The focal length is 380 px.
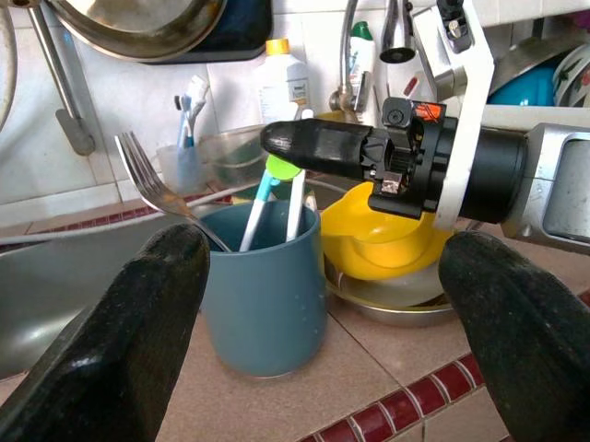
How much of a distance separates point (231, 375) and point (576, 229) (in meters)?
0.211

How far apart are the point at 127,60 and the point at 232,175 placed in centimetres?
23.9

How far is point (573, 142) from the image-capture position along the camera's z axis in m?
0.164

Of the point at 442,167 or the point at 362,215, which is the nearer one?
the point at 442,167

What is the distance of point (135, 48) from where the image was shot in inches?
21.69

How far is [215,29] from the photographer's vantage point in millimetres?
592

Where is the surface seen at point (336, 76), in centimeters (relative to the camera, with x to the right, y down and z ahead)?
(8.4, -29.3, 76.4)

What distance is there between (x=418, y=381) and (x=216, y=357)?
13.7 cm

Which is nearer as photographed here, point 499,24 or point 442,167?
point 442,167

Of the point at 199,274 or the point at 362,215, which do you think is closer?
the point at 199,274

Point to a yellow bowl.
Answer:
(392, 235)

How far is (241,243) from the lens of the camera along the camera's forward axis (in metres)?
0.260

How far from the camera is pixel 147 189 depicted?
0.786 ft

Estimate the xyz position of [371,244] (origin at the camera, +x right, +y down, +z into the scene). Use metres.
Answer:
(0.049, 0.017, 0.242)

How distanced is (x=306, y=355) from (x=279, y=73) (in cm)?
50.1

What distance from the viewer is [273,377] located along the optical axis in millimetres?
239

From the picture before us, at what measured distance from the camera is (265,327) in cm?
21.4

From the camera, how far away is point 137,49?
55.3 cm
